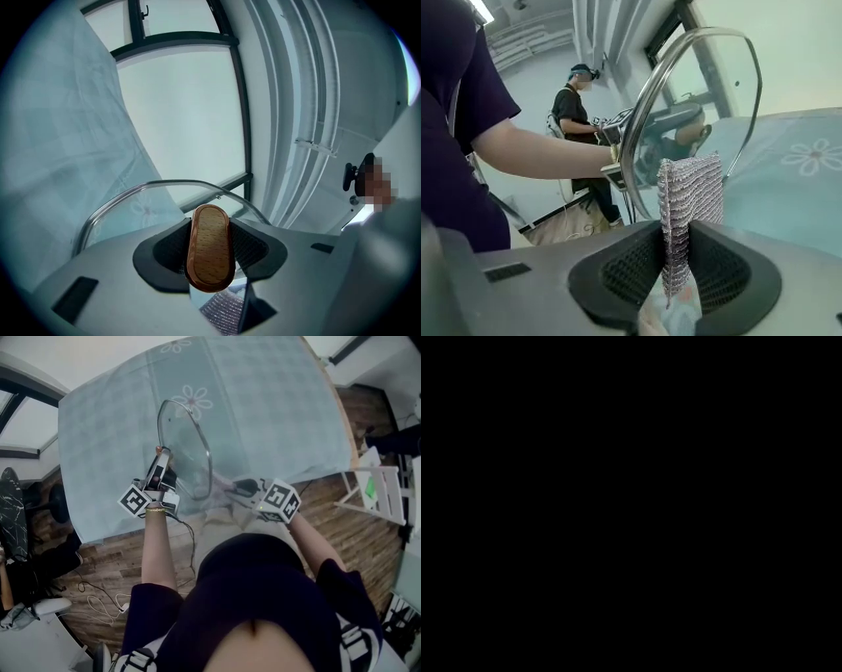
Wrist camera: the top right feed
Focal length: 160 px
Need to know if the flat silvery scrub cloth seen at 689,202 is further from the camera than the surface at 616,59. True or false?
false
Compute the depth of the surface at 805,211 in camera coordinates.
approximately 13.8 cm
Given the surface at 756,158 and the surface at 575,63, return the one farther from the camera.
the surface at 575,63
